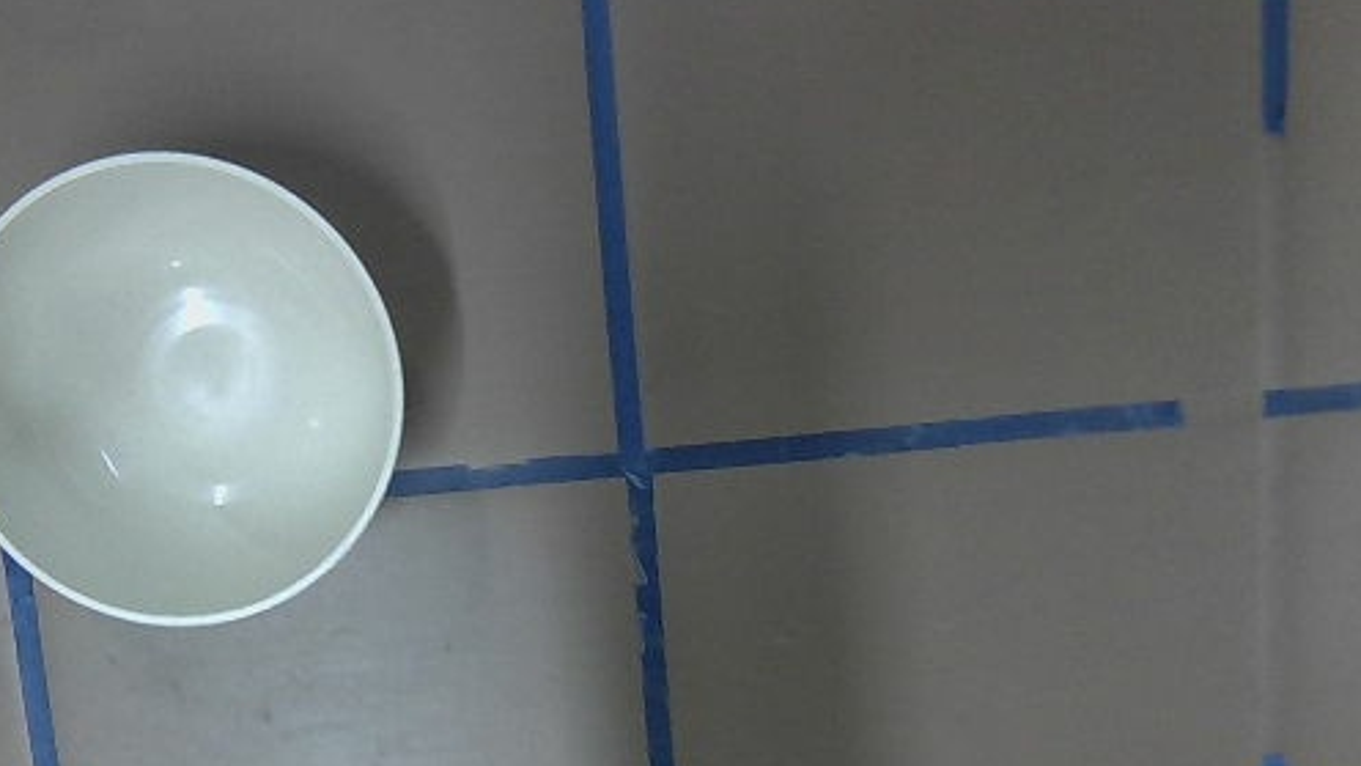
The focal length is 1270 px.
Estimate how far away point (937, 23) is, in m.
0.454
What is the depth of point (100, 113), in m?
0.462
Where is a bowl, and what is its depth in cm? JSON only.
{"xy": [168, 369], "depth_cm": 47.4}
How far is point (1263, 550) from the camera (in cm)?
48.5
